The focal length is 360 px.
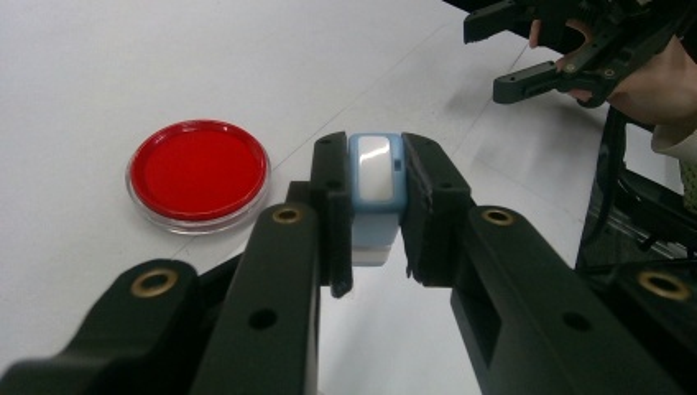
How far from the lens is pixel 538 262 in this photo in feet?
0.214

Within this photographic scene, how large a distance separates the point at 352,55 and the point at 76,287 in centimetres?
27.9

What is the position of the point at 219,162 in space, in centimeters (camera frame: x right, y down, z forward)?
(-7.8, -2.2, 21.6)

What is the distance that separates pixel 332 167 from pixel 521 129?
11.07 inches

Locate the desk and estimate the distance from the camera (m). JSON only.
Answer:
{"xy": [99, 74], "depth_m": 0.257}

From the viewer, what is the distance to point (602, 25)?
0.817 ft

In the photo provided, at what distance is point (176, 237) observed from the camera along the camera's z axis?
19.6cm

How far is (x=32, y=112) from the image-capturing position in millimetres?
226

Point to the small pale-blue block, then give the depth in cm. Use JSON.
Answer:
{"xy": [377, 193], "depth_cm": 10.1}

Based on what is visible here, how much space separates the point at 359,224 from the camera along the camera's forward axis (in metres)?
0.106

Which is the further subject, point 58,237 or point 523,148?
point 523,148

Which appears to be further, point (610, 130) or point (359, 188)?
point (610, 130)

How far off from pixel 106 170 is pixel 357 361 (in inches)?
7.17

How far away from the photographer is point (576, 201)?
0.907 feet

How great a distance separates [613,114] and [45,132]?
19.16 inches

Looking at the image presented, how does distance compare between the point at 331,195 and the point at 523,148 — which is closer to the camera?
the point at 331,195

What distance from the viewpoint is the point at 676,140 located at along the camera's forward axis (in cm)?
29.4

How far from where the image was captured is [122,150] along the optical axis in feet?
0.729

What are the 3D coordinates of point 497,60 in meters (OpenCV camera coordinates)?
(0.162, -0.150, 0.387)

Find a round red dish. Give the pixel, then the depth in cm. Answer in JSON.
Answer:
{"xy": [198, 175], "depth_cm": 20.8}
